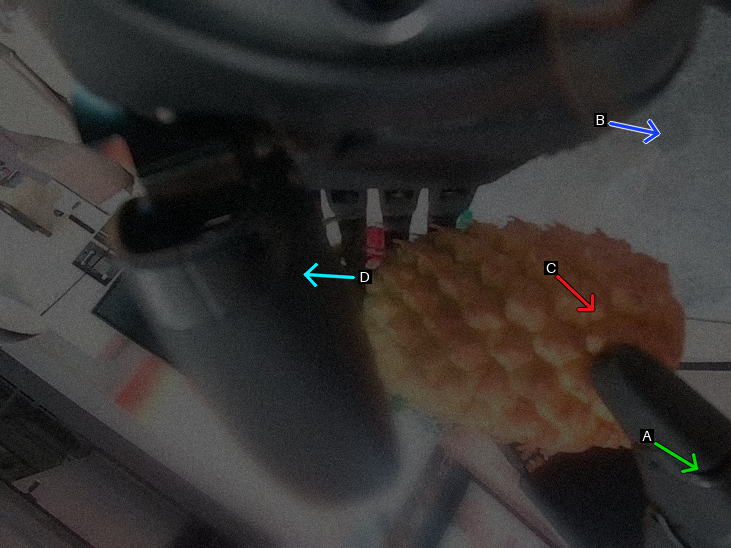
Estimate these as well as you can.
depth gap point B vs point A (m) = 0.47
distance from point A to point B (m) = 0.69
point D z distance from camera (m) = 0.06
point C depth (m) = 0.12
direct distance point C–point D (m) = 0.11
